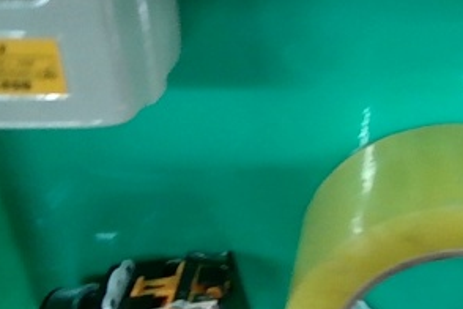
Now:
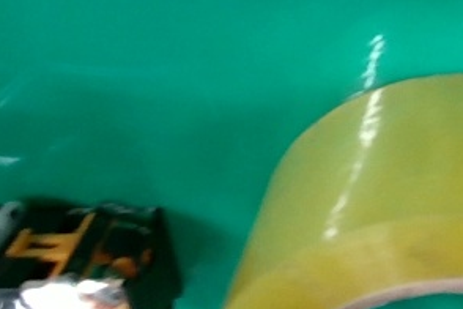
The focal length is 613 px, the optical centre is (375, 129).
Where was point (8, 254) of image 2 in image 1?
[132, 295]
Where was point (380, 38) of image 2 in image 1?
[368, 109]
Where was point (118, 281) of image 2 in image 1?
[212, 302]
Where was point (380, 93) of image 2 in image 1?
[374, 146]
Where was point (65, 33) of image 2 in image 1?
[161, 136]
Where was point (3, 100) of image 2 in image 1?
[119, 187]
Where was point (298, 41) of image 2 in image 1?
[315, 121]
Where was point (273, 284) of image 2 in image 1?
[322, 273]
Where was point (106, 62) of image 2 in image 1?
[189, 152]
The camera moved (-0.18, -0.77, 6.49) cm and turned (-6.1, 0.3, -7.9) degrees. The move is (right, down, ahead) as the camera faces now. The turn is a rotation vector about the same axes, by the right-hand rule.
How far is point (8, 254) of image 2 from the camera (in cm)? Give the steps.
Same point in image 1: (132, 295)
Lens distortion: small
Corrected for the turn = (132, 295) rotated by (6.1, -0.3, 7.9) degrees = (117, 193)
Shift in x = 117 - 8 = 109 px
Pixels from centre = 117 - 375 = -258 px
Depth = (focal length * move right - pixels from centre * move ahead) / shift = (613 * (-0.18) - (-258) * 6.49) / 109 = (-110.34 - (-1674.42)) / 109 = 1564.08 / 109 = 14.3 cm
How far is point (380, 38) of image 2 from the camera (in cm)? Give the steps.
Same point in image 1: (368, 109)
Lens distortion: small
Corrected for the turn = (368, 109) rotated by (6.1, -0.3, 7.9) degrees = (372, 42)
Shift in x = 372 - 380 = -8 px, too small to triangulate
Depth ≈ 12.8 cm
